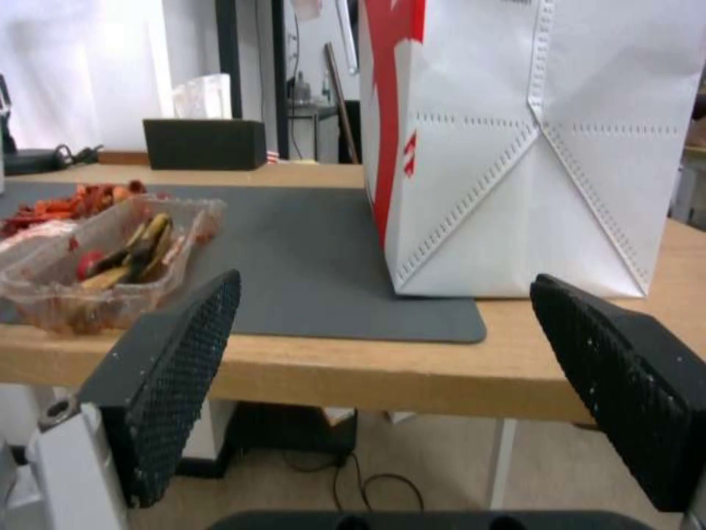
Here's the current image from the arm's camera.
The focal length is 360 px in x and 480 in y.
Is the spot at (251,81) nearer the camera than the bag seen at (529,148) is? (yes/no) no
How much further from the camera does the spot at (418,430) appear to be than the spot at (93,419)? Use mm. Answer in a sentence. It's 1220 mm deeper.
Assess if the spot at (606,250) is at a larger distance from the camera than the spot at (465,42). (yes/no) yes
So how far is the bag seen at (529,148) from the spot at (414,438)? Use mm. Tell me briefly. Estimated: 1145 mm.
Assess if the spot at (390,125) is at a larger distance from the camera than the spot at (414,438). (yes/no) no
